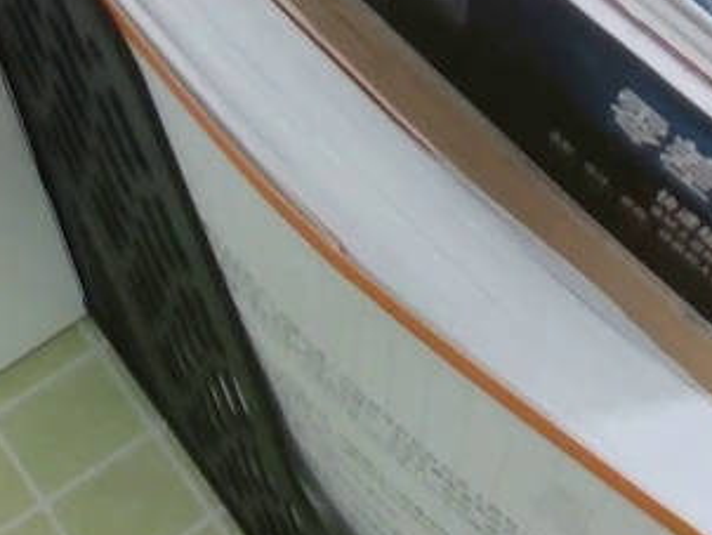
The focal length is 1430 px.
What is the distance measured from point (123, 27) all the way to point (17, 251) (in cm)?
23.8

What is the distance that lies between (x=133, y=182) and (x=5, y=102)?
95 mm

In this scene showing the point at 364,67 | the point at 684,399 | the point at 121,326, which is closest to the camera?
the point at 684,399

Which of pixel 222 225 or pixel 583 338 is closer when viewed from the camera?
pixel 583 338

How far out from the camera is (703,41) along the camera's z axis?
9.02 inches

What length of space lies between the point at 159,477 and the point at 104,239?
14.2cm

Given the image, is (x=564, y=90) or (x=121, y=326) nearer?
(x=564, y=90)

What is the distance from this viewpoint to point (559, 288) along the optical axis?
0.782 feet

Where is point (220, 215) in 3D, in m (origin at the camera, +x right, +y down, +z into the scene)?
(-0.027, -0.011, 0.291)

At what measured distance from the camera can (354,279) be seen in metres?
0.246

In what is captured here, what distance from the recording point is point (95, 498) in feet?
1.746

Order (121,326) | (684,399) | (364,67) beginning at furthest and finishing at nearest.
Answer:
(121,326), (364,67), (684,399)

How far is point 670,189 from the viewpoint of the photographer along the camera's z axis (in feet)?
0.808

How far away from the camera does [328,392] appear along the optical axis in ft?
1.030

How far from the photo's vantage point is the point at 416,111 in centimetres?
27.8

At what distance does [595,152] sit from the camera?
0.842ft

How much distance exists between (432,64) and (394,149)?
4.4cm

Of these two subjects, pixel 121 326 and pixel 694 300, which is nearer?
pixel 694 300

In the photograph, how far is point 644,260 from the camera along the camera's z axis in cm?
26.6

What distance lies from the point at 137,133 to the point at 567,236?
0.093 m

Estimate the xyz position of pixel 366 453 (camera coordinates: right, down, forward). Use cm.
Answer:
(0.2, 4.2, 32.7)

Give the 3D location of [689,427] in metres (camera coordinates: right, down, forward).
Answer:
(0.051, 0.025, 0.227)

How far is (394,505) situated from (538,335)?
119mm
